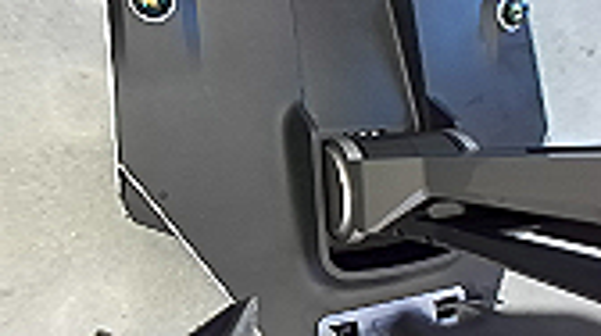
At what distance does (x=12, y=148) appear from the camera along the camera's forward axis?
594 mm

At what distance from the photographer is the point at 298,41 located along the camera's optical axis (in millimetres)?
470

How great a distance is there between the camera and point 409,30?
1.628 feet

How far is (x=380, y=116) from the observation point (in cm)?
48.8

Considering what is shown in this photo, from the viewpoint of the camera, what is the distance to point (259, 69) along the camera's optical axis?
411 millimetres

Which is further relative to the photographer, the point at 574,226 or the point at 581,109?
the point at 581,109

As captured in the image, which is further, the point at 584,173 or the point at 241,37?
the point at 241,37

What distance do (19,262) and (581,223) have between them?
80.9 cm

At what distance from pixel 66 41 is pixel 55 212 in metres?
0.329

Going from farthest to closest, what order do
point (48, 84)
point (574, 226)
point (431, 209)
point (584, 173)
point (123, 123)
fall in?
point (48, 84)
point (123, 123)
point (431, 209)
point (574, 226)
point (584, 173)

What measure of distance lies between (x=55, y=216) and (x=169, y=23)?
47.0cm

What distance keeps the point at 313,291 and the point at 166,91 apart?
298 millimetres

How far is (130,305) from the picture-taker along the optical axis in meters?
0.657

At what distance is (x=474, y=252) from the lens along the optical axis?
0.744ft

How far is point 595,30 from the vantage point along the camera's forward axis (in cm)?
100.4

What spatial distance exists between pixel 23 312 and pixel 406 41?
2.697 feet

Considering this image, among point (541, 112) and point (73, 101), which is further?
point (73, 101)

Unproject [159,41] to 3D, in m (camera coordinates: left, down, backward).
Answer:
(0.166, -0.150, -0.382)

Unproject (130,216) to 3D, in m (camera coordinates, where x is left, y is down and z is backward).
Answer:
(0.204, 0.058, -0.391)

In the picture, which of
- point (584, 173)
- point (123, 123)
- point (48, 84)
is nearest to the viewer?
point (584, 173)

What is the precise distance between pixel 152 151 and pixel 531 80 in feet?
1.947

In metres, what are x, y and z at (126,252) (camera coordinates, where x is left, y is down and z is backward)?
(0.348, 0.169, -0.652)

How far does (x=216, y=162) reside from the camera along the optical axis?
387 millimetres
